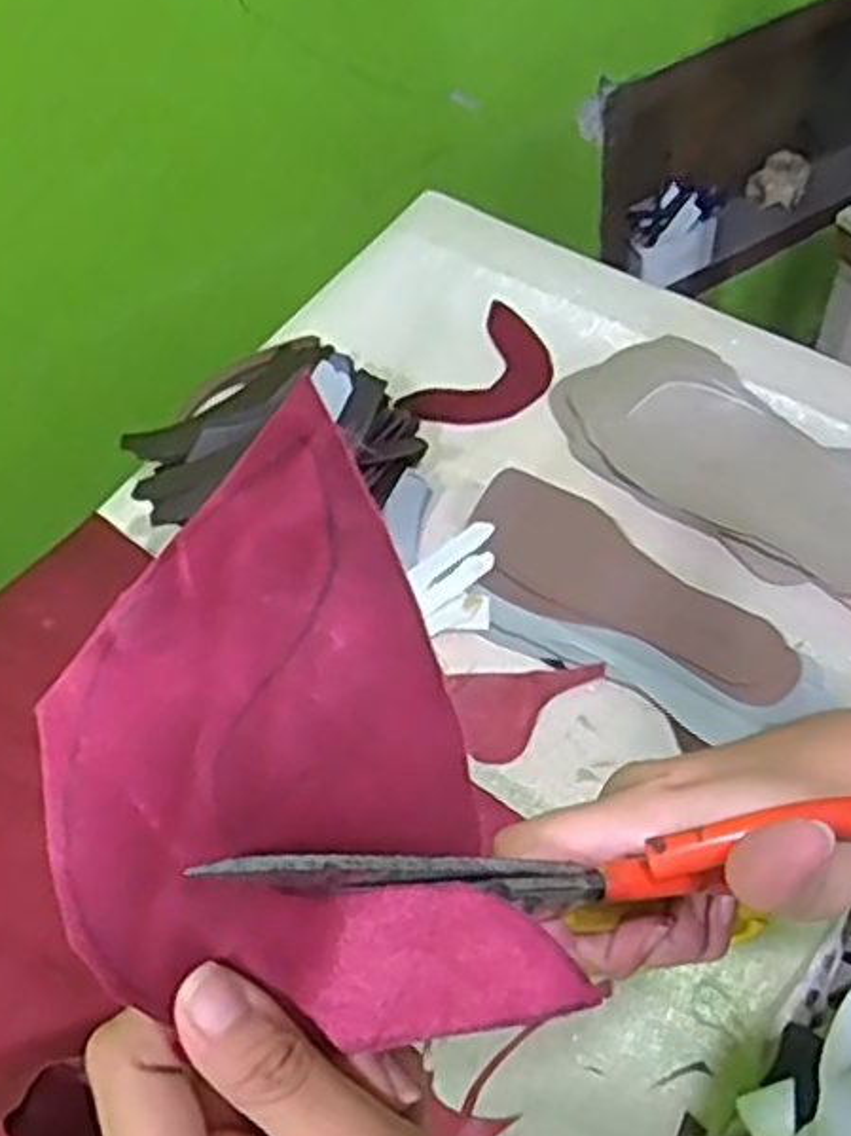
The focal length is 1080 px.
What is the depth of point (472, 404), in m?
0.862
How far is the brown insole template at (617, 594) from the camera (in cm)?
74.4
